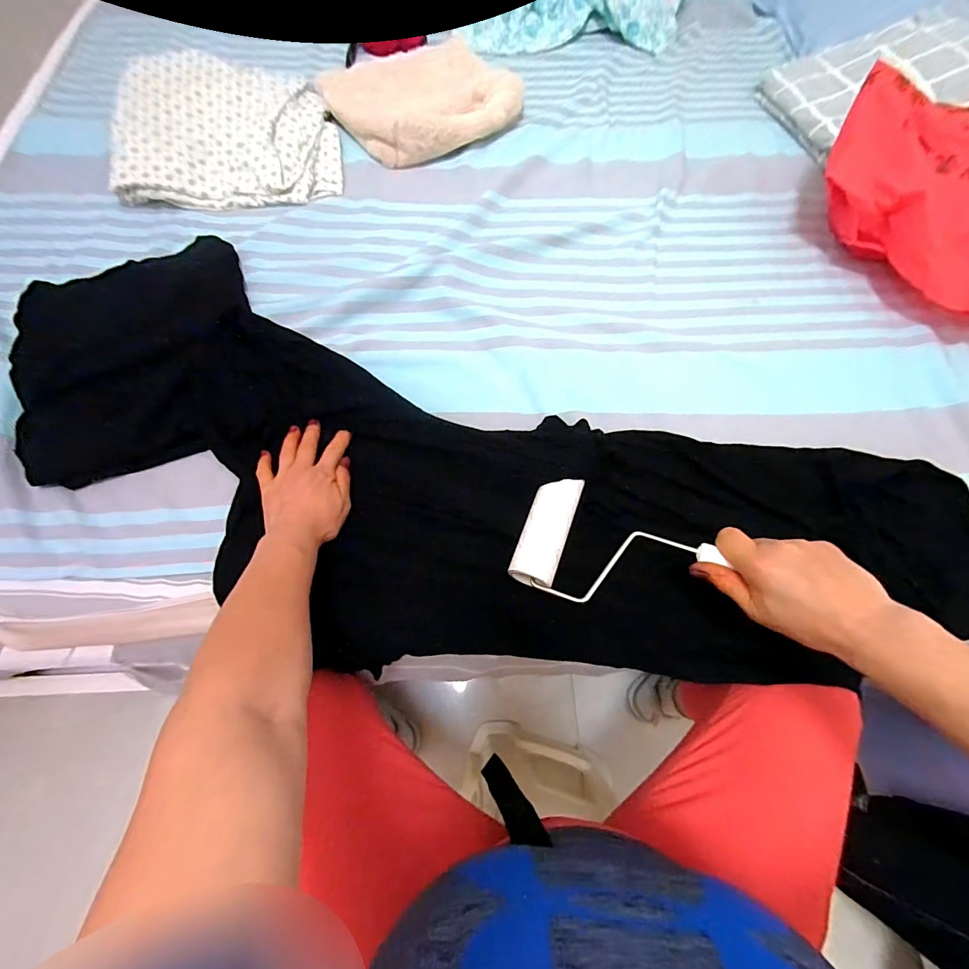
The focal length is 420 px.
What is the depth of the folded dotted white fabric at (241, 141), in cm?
65.5
